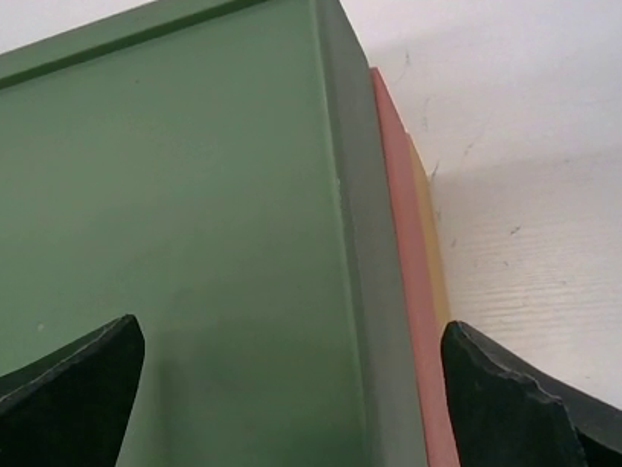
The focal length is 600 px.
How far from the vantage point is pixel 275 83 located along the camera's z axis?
16.2cm

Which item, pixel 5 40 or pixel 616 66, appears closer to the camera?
pixel 616 66

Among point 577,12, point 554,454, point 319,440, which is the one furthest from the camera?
point 577,12

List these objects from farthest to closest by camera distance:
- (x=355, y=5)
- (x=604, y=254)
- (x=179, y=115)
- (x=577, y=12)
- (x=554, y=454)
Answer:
(x=355, y=5), (x=577, y=12), (x=604, y=254), (x=179, y=115), (x=554, y=454)

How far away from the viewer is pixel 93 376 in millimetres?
119

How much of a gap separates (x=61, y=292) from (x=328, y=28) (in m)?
0.11

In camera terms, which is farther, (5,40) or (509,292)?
(5,40)

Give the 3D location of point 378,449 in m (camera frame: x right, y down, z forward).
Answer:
(0.016, 0.049, 0.134)

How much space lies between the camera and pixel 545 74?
0.36 meters

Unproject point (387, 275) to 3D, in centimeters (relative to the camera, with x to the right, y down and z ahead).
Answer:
(2.3, 1.3, 17.8)

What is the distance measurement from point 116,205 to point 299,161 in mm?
57

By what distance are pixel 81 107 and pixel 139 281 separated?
60 millimetres

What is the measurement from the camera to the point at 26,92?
19.5 cm

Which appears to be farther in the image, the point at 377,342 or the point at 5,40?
the point at 5,40

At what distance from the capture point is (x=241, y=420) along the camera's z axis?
14.5 centimetres

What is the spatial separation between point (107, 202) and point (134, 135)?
0.02m

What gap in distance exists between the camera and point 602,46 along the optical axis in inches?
13.98

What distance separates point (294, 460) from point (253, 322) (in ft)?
0.11

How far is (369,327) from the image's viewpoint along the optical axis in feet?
0.47

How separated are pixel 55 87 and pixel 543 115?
0.28 m

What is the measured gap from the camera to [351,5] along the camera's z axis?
412 millimetres

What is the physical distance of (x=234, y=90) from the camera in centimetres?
16.6

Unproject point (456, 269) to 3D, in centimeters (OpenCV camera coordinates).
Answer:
(8.7, 2.2, 35.6)
